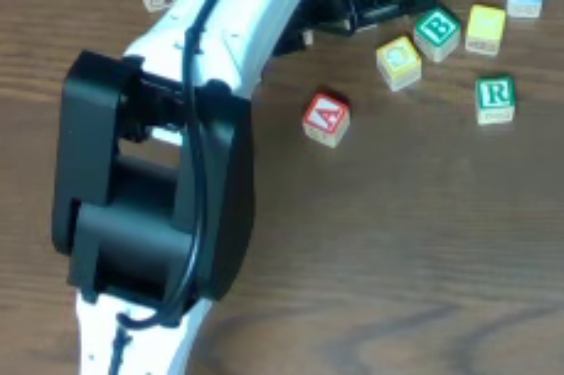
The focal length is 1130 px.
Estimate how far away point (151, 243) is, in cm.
58.3
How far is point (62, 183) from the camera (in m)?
0.577
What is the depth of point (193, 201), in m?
0.564
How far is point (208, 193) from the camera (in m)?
0.560
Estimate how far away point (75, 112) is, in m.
0.558
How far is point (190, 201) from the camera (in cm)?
56.4
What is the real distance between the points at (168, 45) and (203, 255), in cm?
10.9
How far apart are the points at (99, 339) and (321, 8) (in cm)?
34.1
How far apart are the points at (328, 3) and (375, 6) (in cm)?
3.8
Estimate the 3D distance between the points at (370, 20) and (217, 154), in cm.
34.3
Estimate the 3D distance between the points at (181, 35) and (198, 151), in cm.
7.0
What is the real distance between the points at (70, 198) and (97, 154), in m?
0.033
